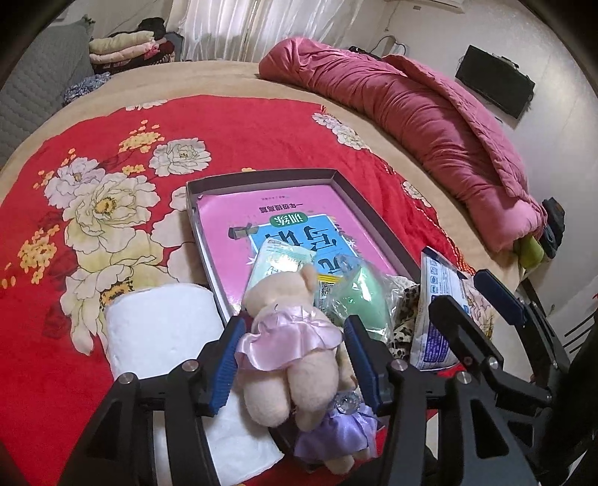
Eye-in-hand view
- Along the viewing direction, how far away is point 445,366 (inches)? Return JSON.
- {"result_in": 6.0}
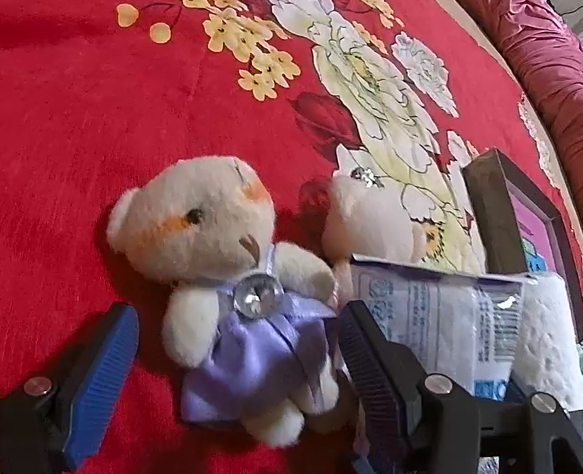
- Along the viewing direction, how far away is point 446,80 (inches)? Return JSON.
- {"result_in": 17.0}
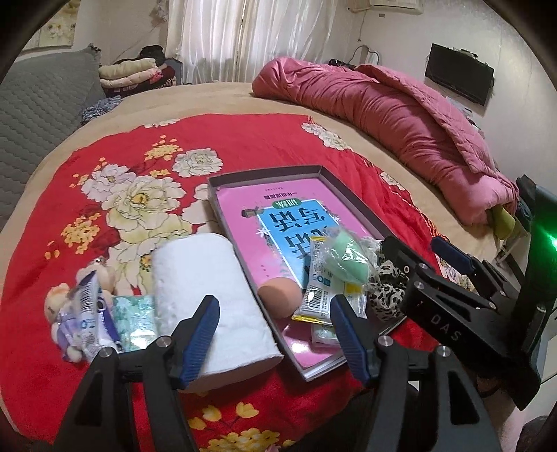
- Along the viewing direction, how far away is point 158,339 (inches)? Return JSON.
- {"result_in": 2.9}
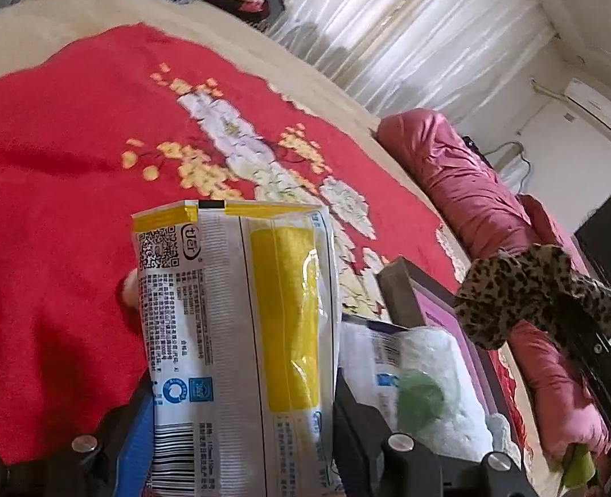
- Along the viewing direction, how far away is point 291,0 (inches)? Return JSON.
- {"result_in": 86.7}
